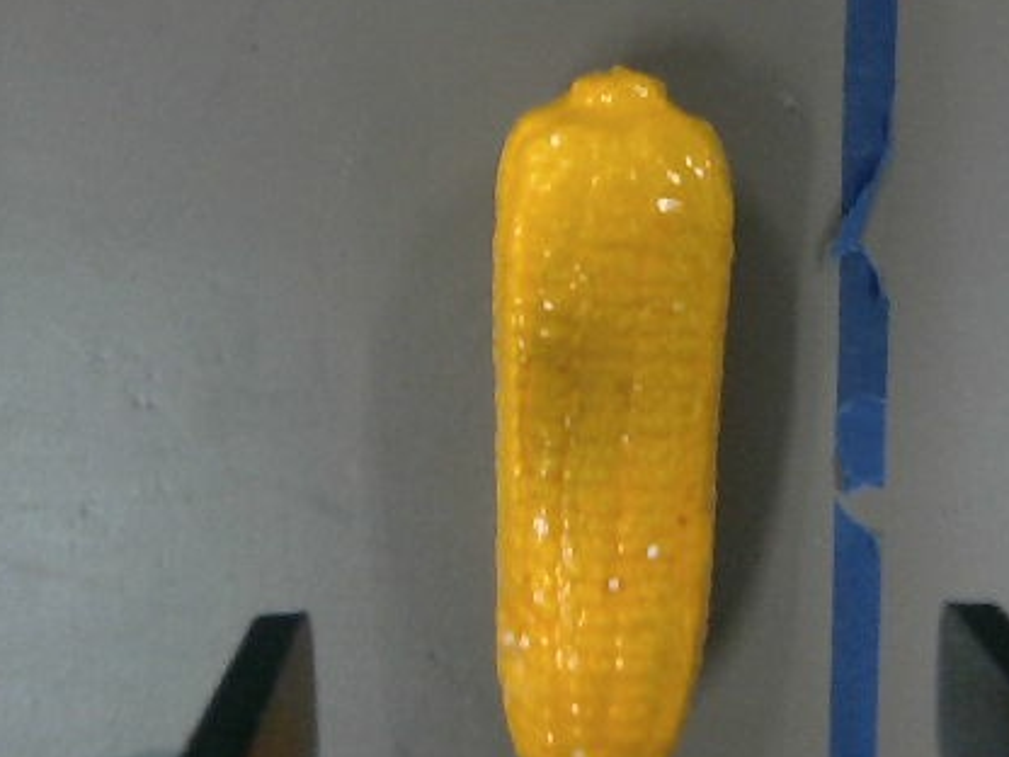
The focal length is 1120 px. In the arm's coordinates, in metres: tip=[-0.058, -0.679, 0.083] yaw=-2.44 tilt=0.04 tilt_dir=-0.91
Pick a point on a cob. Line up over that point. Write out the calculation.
Cob: at (612, 479)
Going straight down, the gripper lands at: (609, 582)
Offset right in the picture: about 0.001 m
Offset up in the picture: about 0.018 m
Picture right, in the arm's axes = (cos(yaw), sin(yaw)) = (cos(-2.44), sin(-2.44)) = (-0.764, -0.645)
Picture up, in the arm's axes = (-sin(yaw), cos(yaw)) = (0.645, -0.764)
Move = offset right * picture right + offset up * picture up = 0.001 * (-0.764, -0.645) + 0.018 * (0.645, -0.764) = (0.011, -0.014) m
New position = tip + move = (-0.058, -0.679) + (0.011, -0.014) = (-0.047, -0.693) m
Distance to move = sqrt(0.011^2 + (-0.014)^2) = 0.018 m
Lined up before the move (within 0.02 m)? 0.018 < 0.02, so yes
